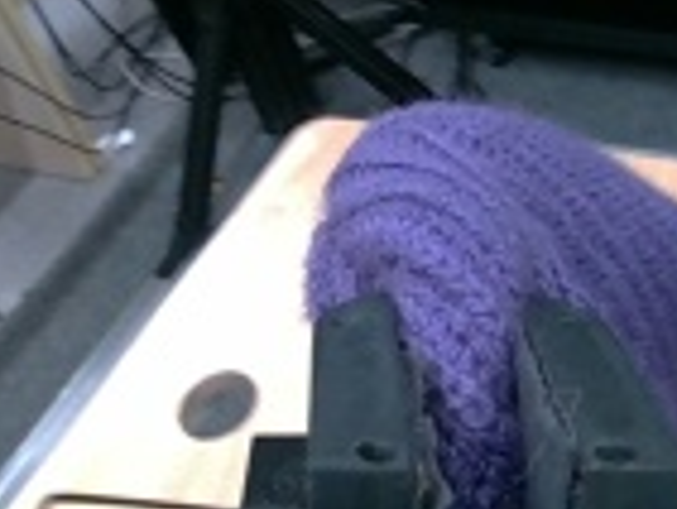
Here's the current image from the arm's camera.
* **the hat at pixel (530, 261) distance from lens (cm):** 11.6
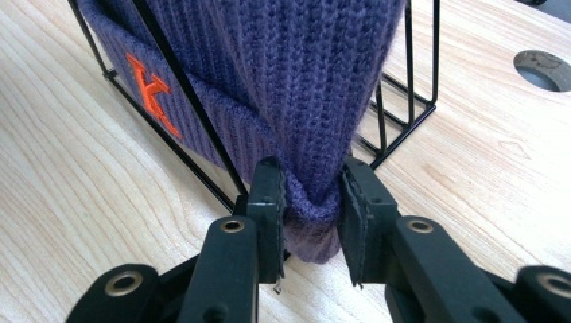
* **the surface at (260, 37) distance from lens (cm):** 6.7
